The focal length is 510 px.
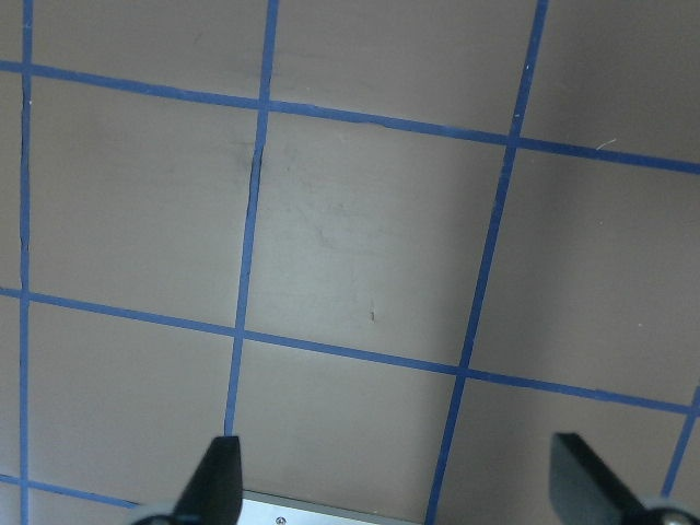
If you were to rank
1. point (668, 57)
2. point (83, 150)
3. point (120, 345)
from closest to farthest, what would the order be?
point (668, 57) → point (83, 150) → point (120, 345)

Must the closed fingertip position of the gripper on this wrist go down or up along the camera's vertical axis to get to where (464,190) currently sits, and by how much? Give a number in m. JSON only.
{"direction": "up", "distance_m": 0.127}

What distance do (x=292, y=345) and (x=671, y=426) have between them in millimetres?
405

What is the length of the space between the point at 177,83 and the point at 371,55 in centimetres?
18.9

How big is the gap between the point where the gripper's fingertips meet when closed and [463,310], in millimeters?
370

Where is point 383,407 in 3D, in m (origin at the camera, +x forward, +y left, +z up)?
(0.547, -0.030, -0.158)

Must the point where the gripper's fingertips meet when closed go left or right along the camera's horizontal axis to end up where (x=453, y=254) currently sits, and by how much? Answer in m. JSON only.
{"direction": "right", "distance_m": 0.086}

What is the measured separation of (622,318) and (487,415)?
0.554 feet

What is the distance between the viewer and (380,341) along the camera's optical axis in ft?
1.743

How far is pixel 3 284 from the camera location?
1.812 ft

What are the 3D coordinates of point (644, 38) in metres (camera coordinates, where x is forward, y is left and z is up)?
(0.450, -0.259, 0.199)

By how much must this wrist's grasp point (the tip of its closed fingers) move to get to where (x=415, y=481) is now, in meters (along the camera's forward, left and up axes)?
(0.402, -0.055, -0.187)

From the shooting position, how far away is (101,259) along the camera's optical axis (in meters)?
0.537

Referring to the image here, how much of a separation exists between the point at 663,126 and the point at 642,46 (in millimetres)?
74

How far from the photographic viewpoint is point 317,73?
0.479 meters

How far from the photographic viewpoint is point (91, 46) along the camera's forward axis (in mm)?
491

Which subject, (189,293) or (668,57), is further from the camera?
(189,293)

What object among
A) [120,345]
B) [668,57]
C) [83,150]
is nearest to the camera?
[668,57]

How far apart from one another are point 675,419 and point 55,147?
697 mm

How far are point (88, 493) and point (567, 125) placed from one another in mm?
669

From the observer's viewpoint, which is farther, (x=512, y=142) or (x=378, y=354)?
(x=378, y=354)

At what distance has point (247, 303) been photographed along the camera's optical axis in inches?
21.03

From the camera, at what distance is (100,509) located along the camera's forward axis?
0.605m

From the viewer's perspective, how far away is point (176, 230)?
52.3 centimetres

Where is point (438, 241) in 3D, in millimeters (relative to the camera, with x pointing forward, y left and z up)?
(504, -82, 20)

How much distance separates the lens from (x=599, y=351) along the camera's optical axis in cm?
51.4

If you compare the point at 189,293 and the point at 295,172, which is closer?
the point at 295,172
